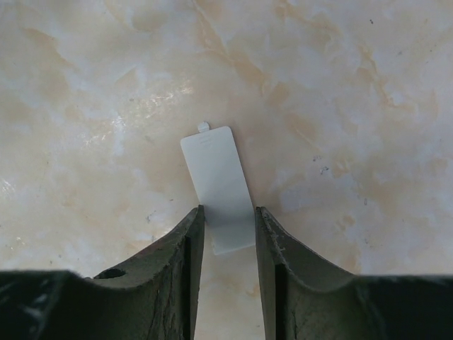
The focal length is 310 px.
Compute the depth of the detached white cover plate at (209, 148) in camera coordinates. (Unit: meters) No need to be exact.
0.14

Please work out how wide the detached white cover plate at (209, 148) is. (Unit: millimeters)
24

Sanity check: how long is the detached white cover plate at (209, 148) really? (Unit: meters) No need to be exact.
0.07

